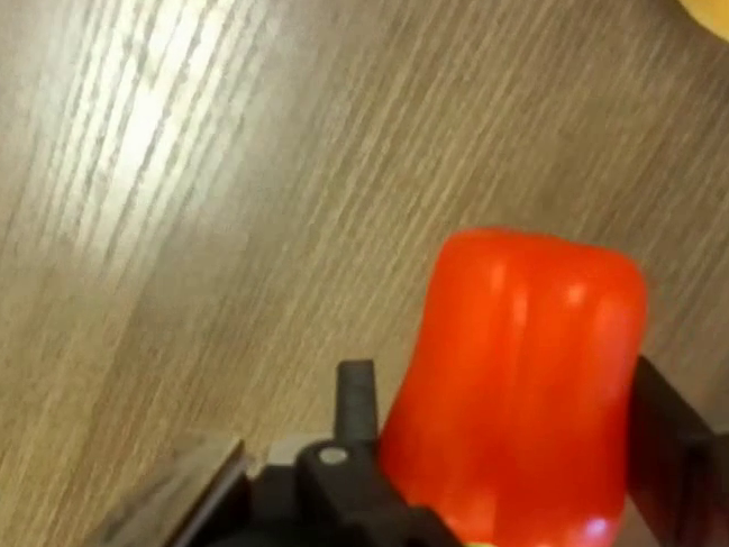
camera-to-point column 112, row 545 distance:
10.1 cm.
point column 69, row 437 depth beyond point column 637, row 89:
4.4 cm.
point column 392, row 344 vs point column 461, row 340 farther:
Point column 392, row 344.
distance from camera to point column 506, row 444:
14.5 cm.
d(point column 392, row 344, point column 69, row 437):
11.6 cm.
